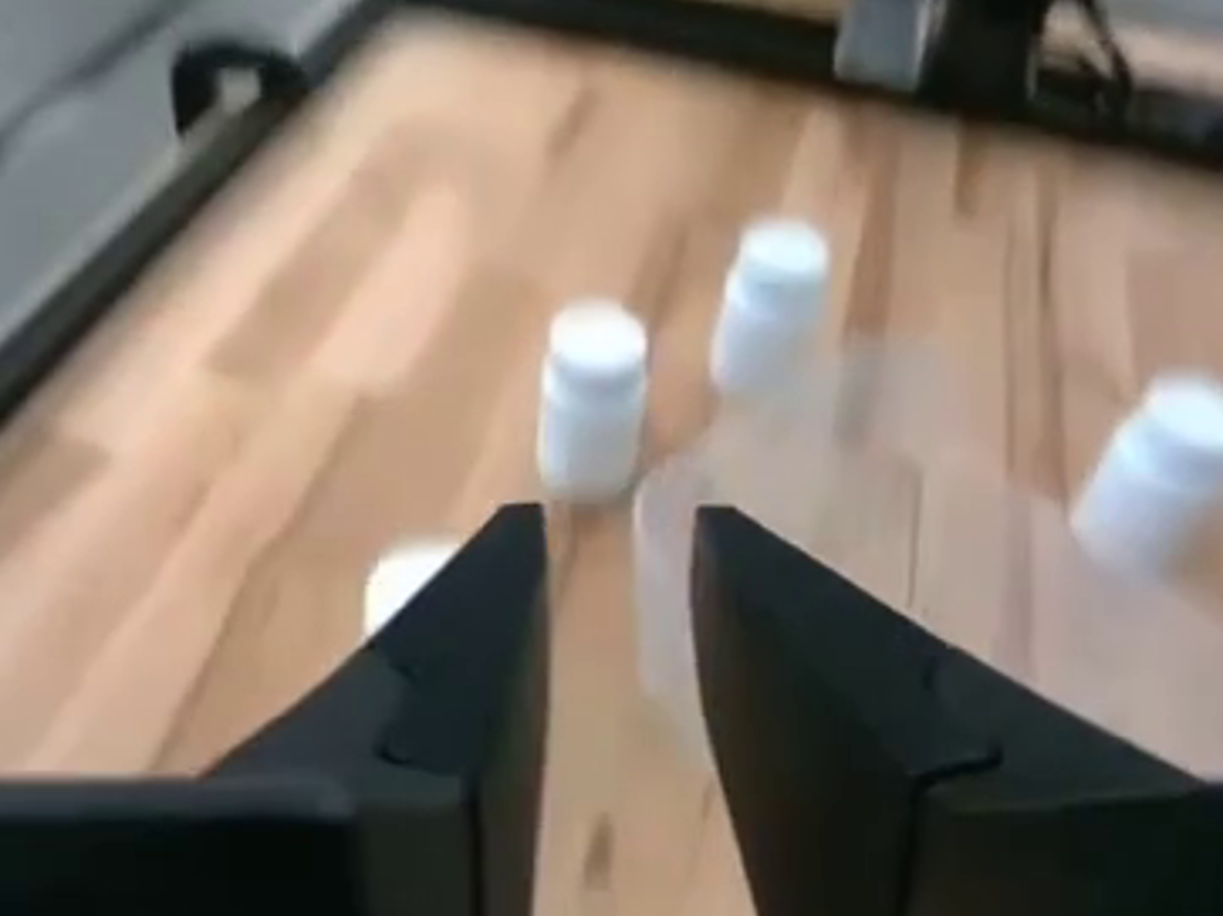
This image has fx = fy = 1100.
Query: Find the true width of the bottle at column 599, row 339. Use inches.
Result: I'd say 1.6 in.
